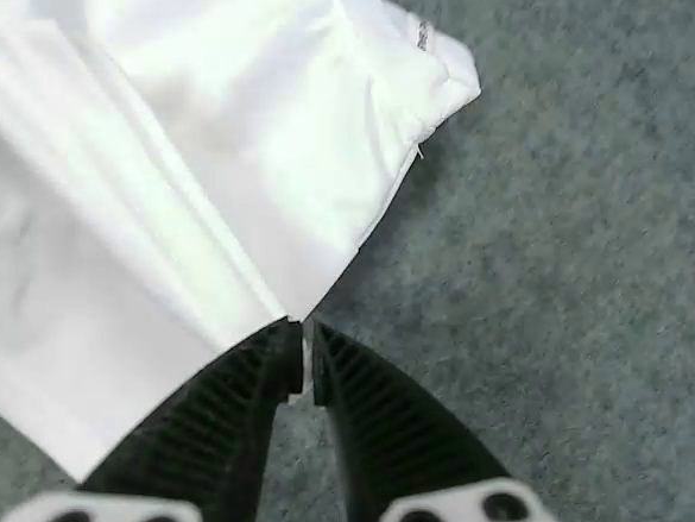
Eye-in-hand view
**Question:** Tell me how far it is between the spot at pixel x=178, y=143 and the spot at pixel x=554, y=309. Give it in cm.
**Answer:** 18.9 cm

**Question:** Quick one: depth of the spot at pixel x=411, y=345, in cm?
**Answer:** 24.4 cm

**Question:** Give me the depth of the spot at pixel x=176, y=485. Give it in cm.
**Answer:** 8.1 cm

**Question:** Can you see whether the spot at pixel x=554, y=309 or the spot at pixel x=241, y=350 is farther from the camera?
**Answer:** the spot at pixel x=554, y=309

